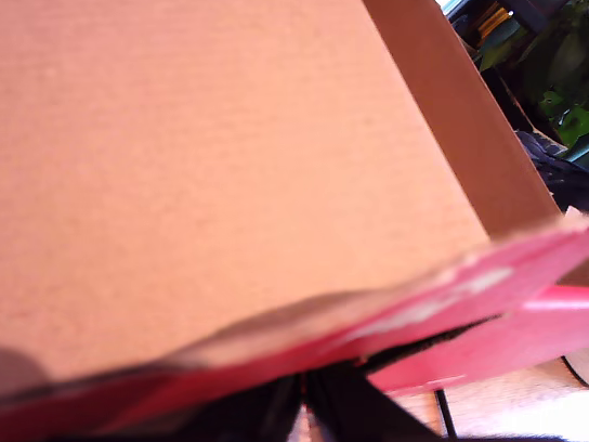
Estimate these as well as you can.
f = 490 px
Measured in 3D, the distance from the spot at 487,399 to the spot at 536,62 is 46 cm.
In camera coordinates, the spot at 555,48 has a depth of 57 cm.
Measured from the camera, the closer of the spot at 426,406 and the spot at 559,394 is the spot at 426,406.
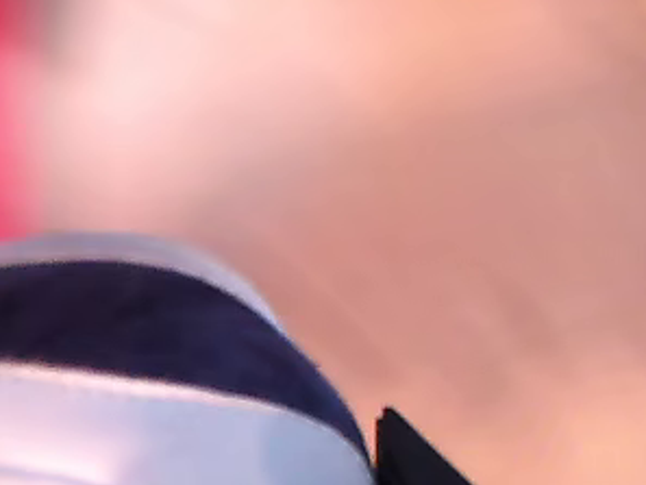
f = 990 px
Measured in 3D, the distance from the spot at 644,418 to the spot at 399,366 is 8 cm.
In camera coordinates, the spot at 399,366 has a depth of 35 cm.
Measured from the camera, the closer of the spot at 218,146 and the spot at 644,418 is the spot at 644,418.
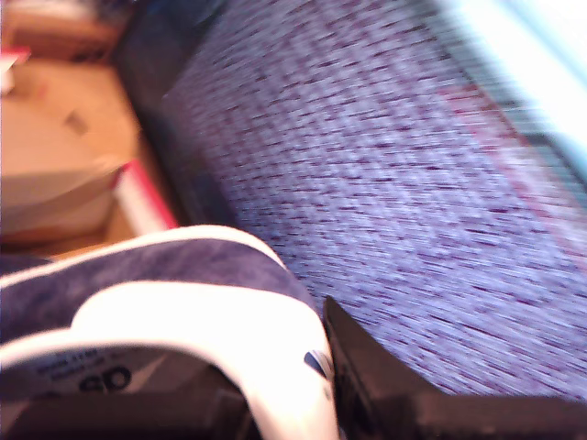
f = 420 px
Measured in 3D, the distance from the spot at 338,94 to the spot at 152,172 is 20 cm.
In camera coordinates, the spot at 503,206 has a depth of 21 cm.
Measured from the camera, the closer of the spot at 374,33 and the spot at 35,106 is the spot at 374,33.
